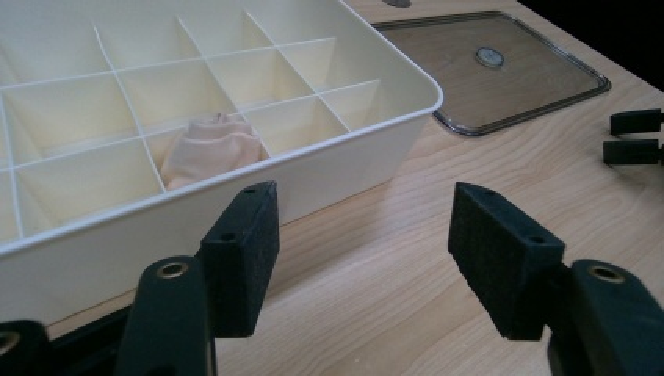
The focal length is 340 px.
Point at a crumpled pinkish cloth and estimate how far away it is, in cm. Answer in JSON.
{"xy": [212, 149], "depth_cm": 17.7}
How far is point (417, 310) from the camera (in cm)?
20.5
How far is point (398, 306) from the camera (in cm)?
20.5
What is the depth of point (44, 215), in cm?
17.6
